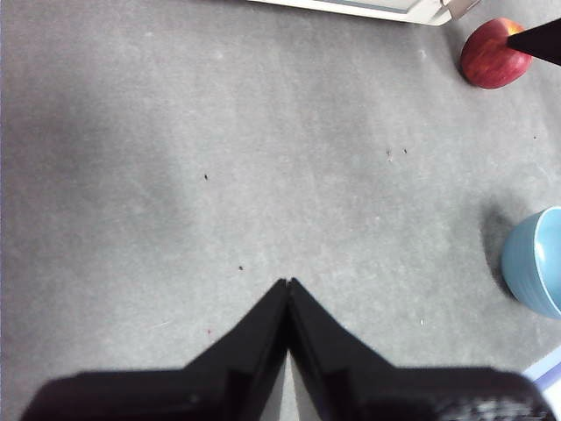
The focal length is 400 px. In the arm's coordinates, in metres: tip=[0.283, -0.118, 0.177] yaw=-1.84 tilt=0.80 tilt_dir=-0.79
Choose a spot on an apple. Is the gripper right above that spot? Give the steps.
Apple: pixel (492, 55)
Going straight down, the gripper lands at: (173, 325)
Error right in the image ≈ 0.316 m
Error up in the image ≈ 0.292 m
Image right, in the arm's axes = (cos(yaw), sin(yaw)) = (cos(-1.84), sin(-1.84)) = (-0.266, -0.964)
Image up, in the arm's axes = (-sin(yaw), cos(yaw)) = (0.964, -0.266)
Move = error right × image right + error up × image up = 0.316 × (-0.266, -0.964) + 0.292 × (0.964, -0.266) = (0.197, -0.382) m
Target = tip + move = (0.283, -0.118) + (0.197, -0.382) = (0.480, -0.500) m
Distance to move = √(0.197² + (-0.382)²) = 0.430 m
Lined up (within 0.02 m)? 0.430 ≥ 0.02, so no
